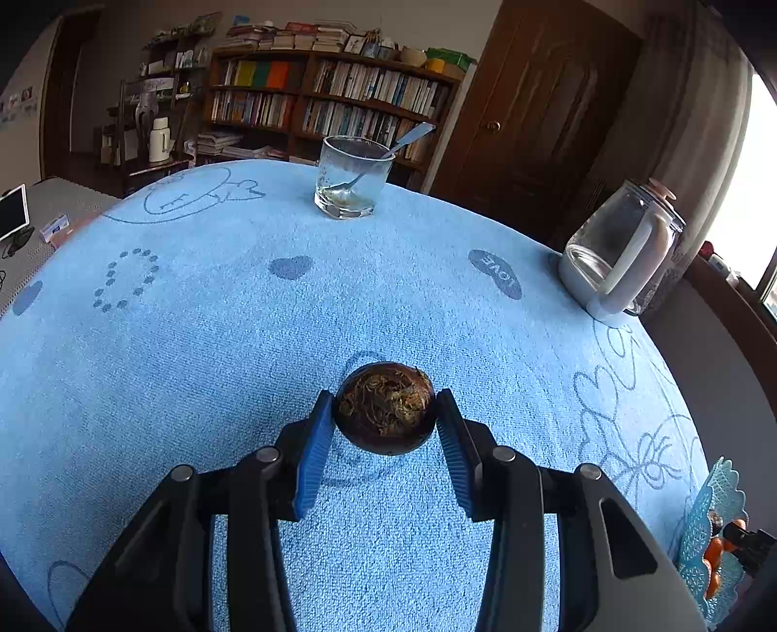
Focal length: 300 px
**Could a parallel gripper set to 6 cm close around the dark brown round fruit?
Options: Yes | No**
Yes

**Which one is more in the foreground, the spoon or the blue towel cloth?
Options: the spoon | the blue towel cloth**
the blue towel cloth

**What is the distance between the camera and the dark brown round fruit?
Options: 19 cm | 32 cm | 6 cm | 11 cm**
11 cm

